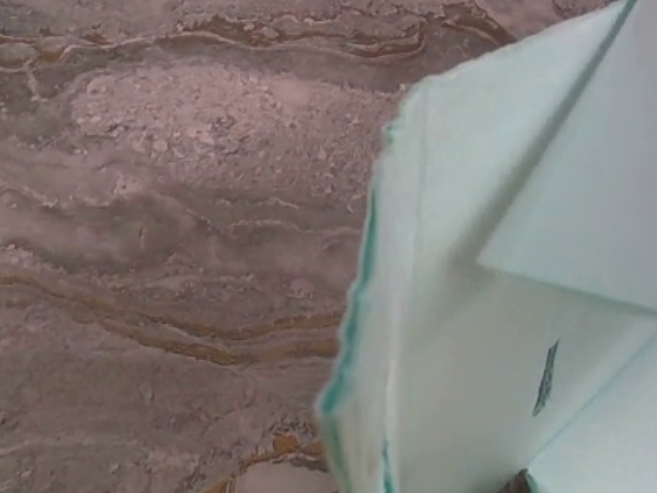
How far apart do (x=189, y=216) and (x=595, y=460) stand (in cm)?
11.9

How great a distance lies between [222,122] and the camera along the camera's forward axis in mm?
195

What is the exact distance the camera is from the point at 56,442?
0.131m

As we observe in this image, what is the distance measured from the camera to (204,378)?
0.146 m

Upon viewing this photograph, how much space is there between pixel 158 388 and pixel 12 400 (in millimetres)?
29

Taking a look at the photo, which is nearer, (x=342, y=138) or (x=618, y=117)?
(x=618, y=117)

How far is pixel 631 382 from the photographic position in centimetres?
16.6

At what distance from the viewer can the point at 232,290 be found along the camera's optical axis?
0.161 m

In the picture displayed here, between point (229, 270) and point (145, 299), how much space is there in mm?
22

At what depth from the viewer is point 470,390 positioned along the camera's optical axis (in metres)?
0.102

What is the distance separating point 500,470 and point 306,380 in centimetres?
4.8

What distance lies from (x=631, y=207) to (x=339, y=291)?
0.331ft

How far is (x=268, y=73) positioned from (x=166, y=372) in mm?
108

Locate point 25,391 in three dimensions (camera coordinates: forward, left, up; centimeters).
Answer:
(13.6, 6.3, -3.0)

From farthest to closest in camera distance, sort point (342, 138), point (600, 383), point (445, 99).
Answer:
point (342, 138) → point (600, 383) → point (445, 99)

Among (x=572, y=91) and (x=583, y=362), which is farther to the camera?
(x=583, y=362)

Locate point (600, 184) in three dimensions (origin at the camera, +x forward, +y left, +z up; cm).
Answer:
(7.7, -3.3, 0.8)

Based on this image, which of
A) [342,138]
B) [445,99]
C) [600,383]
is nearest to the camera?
[445,99]

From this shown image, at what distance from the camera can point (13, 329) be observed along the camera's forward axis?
14.3cm

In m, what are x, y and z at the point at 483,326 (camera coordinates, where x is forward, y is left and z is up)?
(0.097, -0.024, -0.012)

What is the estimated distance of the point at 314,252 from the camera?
0.173 metres

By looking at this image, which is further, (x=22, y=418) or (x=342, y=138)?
(x=342, y=138)

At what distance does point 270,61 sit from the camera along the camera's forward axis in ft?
0.708
